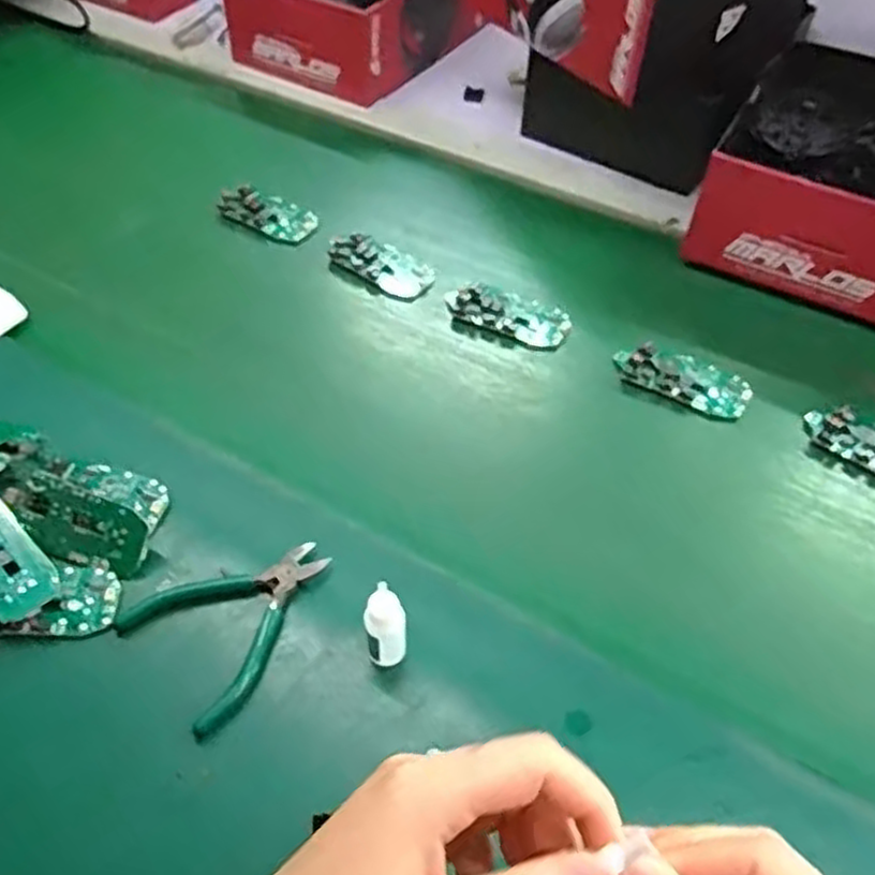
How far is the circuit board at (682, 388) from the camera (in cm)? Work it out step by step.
Opposite edges: (616, 353), (747, 408)
Physical span across the view ≈ 10.5 cm
Apparent span = √((747 - 616)² + (408 - 353)²) = 142 px
Focal length ≈ 790 px
Depth = focal length · physical span / apparent span = 790 · 10.5 / 142 = 58.4 cm
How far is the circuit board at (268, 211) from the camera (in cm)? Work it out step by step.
Opposite edges: (220, 196), (311, 235)
Physical span across the view ≈ 9.0 cm
Apparent span = √((311 - 220)² + (235 - 196)²) = 99 px
Depth = focal length · physical span / apparent span = 790 · 9.0 / 99 = 71.8 cm
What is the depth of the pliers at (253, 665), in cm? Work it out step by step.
Opposite edges: (313, 543), (198, 741)
Physical span across the view ≈ 13.6 cm
Apparent span = √((313 - 198)² + (741 - 543)²) = 229 px
Depth = focal length · physical span / apparent span = 790 · 13.6 / 229 = 46.9 cm
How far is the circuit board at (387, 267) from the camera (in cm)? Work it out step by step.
Opposite edges: (330, 243), (427, 292)
Physical span across the view ≈ 9.2 cm
Apparent span = √((427 - 330)² + (292 - 243)²) = 109 px
Depth = focal length · physical span / apparent span = 790 · 9.2 / 109 = 66.7 cm
